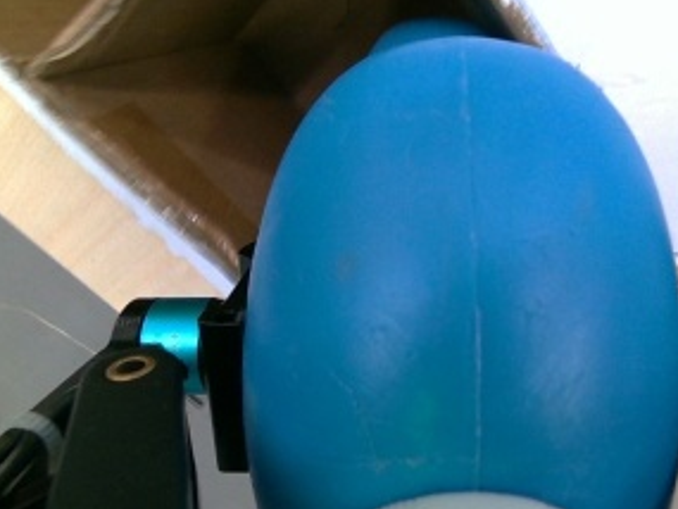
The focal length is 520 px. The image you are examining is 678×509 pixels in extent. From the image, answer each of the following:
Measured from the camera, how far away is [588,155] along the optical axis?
0.071 m

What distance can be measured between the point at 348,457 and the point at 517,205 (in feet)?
0.129

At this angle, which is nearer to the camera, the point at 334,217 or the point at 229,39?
the point at 334,217

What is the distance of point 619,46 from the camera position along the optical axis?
9.64 inches

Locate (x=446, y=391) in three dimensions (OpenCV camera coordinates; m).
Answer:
(0.013, 0.017, 0.063)

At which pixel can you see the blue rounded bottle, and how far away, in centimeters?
(465,298), 6.5 centimeters

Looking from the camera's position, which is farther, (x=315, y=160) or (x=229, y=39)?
(x=229, y=39)

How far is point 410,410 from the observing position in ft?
0.208

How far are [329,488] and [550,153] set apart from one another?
0.054 m

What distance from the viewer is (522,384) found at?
6.2cm

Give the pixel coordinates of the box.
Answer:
[177, 84]

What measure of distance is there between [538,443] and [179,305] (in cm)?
6.5

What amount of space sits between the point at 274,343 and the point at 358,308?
14 millimetres

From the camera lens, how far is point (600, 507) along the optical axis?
0.061 metres

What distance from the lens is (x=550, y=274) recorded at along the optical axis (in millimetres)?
64

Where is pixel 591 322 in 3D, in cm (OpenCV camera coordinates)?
(3.2, 0.9, 6.3)

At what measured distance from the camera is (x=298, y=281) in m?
0.072

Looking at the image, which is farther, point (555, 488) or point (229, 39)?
point (229, 39)

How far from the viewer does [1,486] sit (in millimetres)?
68
